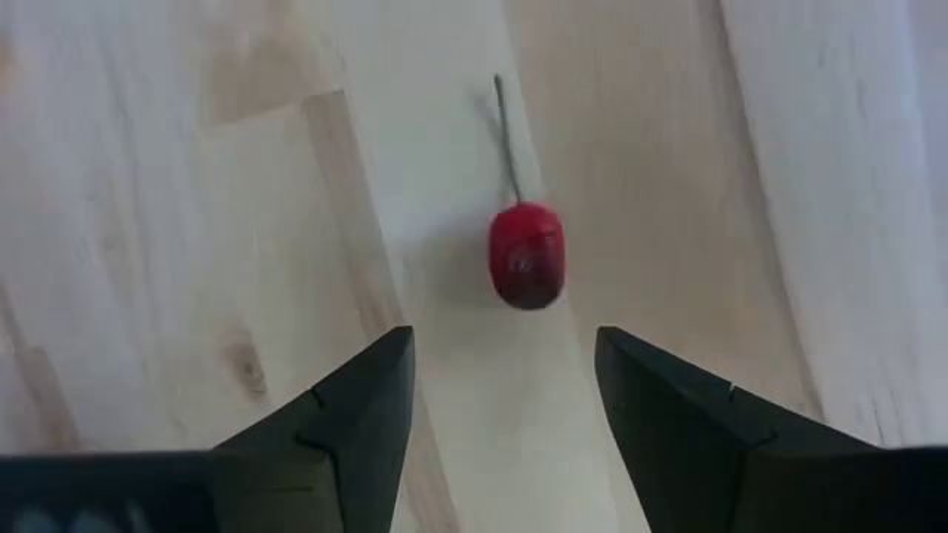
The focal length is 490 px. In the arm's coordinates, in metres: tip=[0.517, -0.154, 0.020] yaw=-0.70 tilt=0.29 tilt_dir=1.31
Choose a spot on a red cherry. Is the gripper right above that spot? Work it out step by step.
Red cherry: pixel (526, 256)
Going straight down, the gripper lands at: (521, 327)
Error right in the picture ≈ 0.001 m
Error up in the picture ≈ 0.019 m
Picture right, in the arm's axes = (cos(yaw), sin(yaw)) = (cos(-0.70), sin(-0.70)) = (0.765, -0.644)
Picture up, in the arm's axes = (-sin(yaw), cos(yaw)) = (0.644, 0.765)
Move = error right × picture right + error up × picture up = 0.001 × (0.765, -0.644) + 0.019 × (0.644, 0.765) = (0.013, 0.014) m
Goal = tip + move = (0.517, -0.154) + (0.013, 0.014) = (0.530, -0.140) m
Length of the move = √(0.013² + 0.014²) = 0.019 m
Lined up (within 0.02 m)? 0.019 < 0.02, so yes
